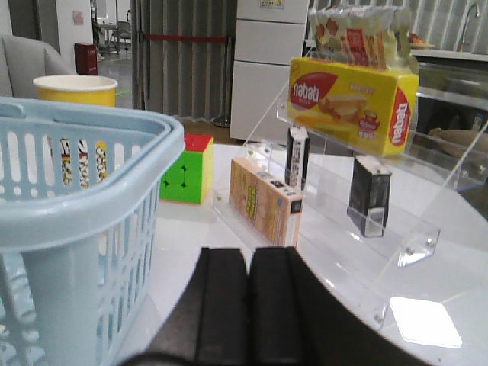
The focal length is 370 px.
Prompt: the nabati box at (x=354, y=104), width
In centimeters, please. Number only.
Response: 9.4

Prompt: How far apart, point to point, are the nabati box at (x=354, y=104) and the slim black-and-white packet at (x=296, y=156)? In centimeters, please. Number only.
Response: 9.7

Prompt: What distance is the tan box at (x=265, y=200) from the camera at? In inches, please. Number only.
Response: 19.8

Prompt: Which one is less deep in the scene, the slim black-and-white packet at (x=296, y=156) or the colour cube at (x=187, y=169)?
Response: slim black-and-white packet

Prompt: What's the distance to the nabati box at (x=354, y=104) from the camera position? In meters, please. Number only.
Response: 0.469

